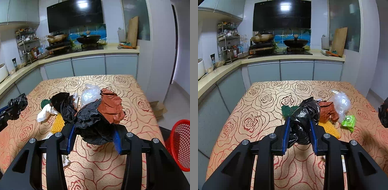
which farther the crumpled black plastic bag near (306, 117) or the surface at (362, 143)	the surface at (362, 143)
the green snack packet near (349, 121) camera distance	0.240 m
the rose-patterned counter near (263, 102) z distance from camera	0.374 m
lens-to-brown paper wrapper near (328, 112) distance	0.243 m
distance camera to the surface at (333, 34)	1.037 m
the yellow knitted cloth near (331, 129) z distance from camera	0.227 m
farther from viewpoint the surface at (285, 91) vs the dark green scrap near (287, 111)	the surface at (285, 91)
